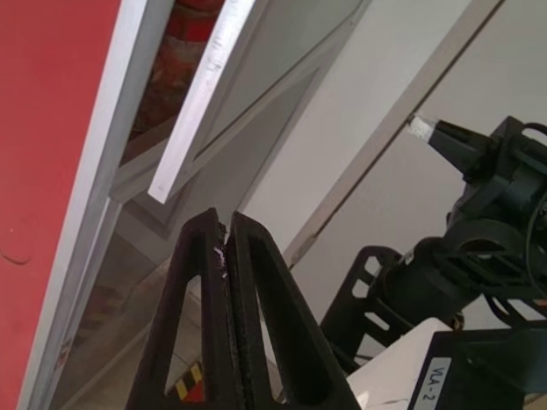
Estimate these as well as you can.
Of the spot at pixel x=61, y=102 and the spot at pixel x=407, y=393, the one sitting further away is the spot at pixel x=61, y=102.
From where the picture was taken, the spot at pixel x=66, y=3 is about 41.5 centimetres away.
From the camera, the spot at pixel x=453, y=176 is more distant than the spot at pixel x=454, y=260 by 48.2 centimetres.
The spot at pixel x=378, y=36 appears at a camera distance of 100.9 centimetres.
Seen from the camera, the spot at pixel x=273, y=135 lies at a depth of 107.3 centimetres.
